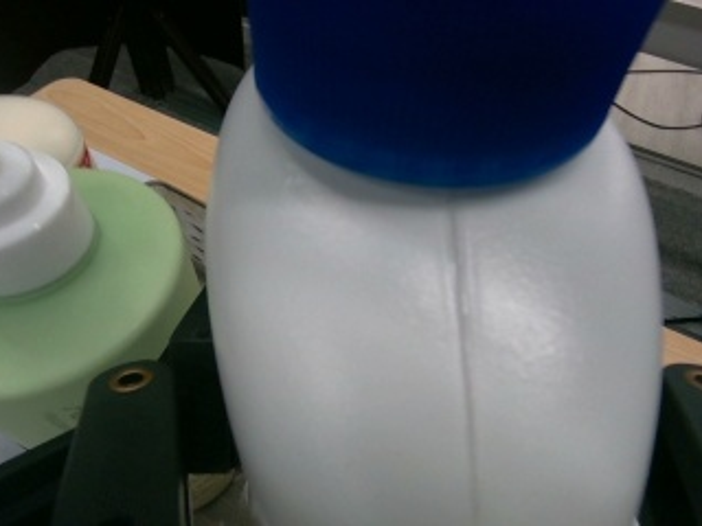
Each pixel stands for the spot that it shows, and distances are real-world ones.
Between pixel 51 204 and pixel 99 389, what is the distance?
6.3 centimetres

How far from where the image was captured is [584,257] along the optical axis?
66mm

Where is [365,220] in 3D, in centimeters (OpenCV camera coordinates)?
(0.2, -0.6, 6.6)

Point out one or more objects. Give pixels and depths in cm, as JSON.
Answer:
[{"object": "big white bottle", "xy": [428, 329], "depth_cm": 6.1}]

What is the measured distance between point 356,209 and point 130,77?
1748 mm

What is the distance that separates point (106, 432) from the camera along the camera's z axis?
2.51 inches

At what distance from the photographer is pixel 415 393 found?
0.059m

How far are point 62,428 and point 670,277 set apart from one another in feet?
4.572

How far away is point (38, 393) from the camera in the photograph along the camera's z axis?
0.378ft

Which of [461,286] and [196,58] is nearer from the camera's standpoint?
[461,286]

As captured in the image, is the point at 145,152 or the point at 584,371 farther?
the point at 145,152

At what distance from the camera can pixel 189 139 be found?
0.462 meters

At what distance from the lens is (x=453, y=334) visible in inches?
2.37

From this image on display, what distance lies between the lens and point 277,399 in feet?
0.204

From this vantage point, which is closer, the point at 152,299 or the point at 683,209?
the point at 152,299

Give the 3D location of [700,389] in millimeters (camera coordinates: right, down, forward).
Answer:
(53, 19, 73)

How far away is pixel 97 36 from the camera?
1.507 m

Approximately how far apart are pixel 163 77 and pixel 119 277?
156.8cm
